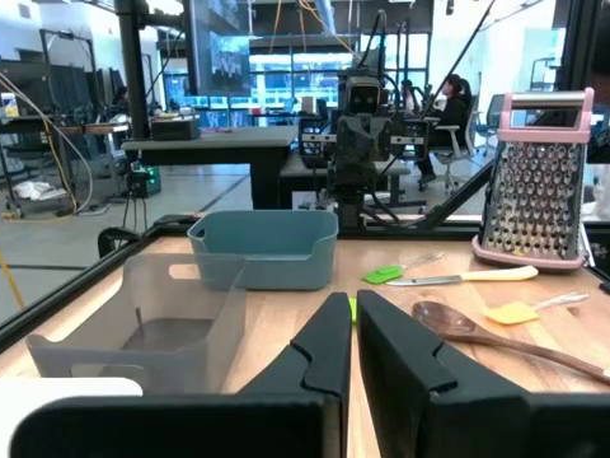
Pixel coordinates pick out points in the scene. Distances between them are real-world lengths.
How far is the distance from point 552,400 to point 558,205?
2.194ft

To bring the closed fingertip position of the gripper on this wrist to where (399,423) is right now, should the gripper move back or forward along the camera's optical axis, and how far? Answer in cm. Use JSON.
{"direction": "back", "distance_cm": 3.9}

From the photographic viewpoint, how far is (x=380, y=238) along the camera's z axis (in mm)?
759

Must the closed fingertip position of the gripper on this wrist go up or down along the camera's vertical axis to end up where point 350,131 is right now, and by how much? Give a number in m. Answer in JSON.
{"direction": "up", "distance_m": 0.154}

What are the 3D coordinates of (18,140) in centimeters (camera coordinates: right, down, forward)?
(-284.7, -87.7, 409.2)

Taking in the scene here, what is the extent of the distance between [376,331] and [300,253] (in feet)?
1.952

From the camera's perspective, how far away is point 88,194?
4.191 metres

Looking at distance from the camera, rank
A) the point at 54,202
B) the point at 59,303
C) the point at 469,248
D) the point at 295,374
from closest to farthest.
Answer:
the point at 295,374
the point at 59,303
the point at 469,248
the point at 54,202

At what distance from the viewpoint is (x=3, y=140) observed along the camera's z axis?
412.4 cm

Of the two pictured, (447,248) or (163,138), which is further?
(163,138)

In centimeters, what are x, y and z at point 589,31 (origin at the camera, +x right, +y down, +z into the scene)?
(44.2, -30.8, 63.2)

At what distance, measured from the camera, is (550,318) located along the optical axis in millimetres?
477

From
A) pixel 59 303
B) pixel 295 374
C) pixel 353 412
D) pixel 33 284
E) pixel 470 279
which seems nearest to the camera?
pixel 295 374

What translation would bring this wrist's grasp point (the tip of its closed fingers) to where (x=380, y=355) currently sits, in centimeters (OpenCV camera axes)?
(0.3, 0.4, -2.9)

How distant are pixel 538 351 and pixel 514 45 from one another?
453.1 cm

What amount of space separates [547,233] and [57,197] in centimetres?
460.9

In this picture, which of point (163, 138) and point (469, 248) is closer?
point (469, 248)

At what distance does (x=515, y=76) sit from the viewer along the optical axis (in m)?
4.090

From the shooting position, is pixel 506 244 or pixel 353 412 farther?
pixel 506 244

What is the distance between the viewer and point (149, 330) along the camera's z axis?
473 millimetres

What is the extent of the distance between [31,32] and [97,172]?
1774 millimetres

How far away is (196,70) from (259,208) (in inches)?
15.31

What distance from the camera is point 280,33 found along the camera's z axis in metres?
4.192

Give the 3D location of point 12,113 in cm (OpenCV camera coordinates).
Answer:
(-274.2, -107.6, 385.6)

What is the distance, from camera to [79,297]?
557 mm

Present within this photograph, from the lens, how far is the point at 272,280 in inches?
22.48

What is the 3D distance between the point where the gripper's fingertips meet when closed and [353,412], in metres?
0.271
